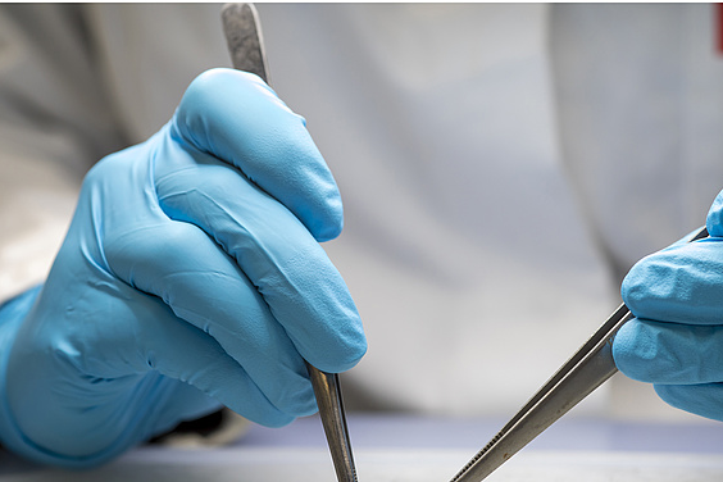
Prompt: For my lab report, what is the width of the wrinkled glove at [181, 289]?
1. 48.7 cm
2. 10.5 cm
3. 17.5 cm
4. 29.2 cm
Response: 2

